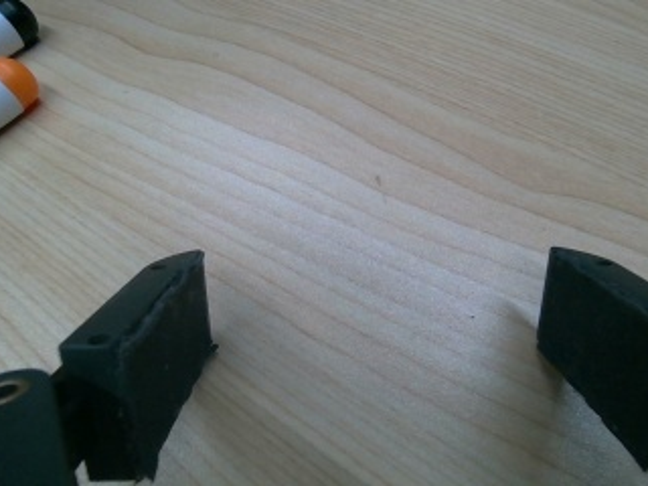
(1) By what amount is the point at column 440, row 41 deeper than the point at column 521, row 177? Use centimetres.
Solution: 3.0 cm
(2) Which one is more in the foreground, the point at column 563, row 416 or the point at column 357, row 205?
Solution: The point at column 563, row 416
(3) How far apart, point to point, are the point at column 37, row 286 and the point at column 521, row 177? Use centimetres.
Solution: 13.1 cm
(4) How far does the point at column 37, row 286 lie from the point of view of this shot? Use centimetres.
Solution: 11.1 cm
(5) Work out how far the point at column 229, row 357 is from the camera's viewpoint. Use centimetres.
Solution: 10.1 cm
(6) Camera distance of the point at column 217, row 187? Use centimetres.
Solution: 12.5 cm
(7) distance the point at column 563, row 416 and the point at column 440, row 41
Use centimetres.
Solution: 12.5 cm
